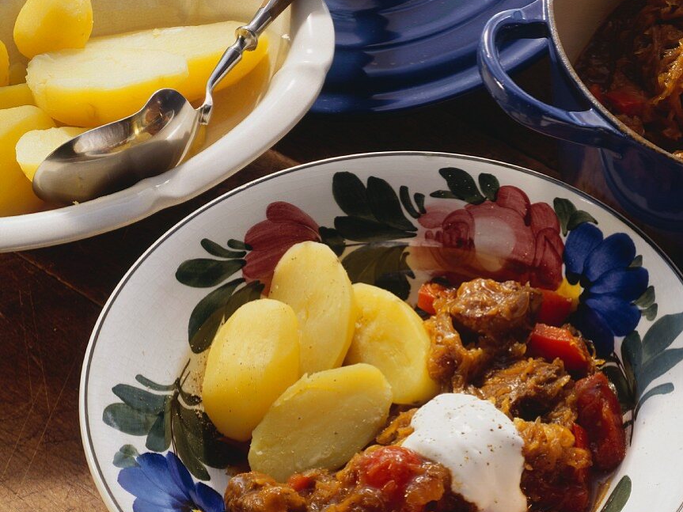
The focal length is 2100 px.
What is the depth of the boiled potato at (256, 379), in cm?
83.1
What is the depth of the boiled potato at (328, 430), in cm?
82.3
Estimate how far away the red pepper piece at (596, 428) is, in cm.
83.9
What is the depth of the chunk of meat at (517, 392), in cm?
84.3
